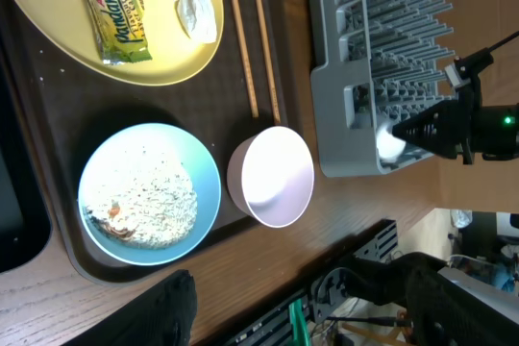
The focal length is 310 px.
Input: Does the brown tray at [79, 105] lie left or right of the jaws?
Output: left
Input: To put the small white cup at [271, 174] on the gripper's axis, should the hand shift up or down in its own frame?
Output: down
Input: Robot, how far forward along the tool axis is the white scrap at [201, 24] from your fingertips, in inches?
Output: 11.0
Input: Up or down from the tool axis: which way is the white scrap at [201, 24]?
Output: up
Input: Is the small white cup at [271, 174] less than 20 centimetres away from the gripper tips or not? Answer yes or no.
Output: No
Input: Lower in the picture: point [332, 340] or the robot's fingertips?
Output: Point [332, 340]
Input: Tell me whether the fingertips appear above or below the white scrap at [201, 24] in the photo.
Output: Below
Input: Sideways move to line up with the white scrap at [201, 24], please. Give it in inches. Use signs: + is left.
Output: 3.9
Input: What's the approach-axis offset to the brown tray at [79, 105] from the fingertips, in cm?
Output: 18.5
